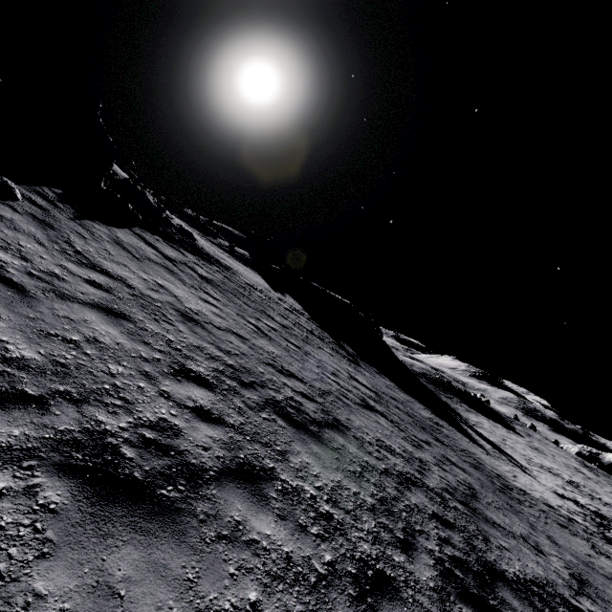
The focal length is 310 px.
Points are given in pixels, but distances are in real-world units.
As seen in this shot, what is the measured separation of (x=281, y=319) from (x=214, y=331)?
8.66m

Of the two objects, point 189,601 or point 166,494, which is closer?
point 189,601

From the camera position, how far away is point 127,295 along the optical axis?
7305mm

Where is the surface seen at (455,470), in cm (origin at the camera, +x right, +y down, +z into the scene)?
(554, 611, 1134)

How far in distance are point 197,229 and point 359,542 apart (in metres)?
42.7

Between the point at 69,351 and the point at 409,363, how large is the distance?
203 feet

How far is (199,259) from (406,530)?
1644cm

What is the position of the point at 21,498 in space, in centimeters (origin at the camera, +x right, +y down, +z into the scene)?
(-227, 154, 244)

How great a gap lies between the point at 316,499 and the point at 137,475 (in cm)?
273

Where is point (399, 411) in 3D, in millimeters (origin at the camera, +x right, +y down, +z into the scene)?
(4499, 5099, 14766)

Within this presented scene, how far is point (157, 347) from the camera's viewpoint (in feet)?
19.5

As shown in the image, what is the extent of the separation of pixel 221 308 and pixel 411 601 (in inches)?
377

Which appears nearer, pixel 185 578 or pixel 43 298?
pixel 185 578

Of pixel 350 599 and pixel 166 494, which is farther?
pixel 350 599

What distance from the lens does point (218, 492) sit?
370cm

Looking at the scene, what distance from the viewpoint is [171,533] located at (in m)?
2.93

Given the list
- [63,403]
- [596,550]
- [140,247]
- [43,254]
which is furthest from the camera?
[596,550]

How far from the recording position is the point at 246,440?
5008mm

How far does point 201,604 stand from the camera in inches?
100

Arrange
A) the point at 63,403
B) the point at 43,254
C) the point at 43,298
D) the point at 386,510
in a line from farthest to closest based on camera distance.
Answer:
the point at 43,254, the point at 386,510, the point at 43,298, the point at 63,403

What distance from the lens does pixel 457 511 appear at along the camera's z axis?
7.90 m

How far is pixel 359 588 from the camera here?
12.2 ft

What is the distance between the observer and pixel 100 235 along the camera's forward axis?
387 inches
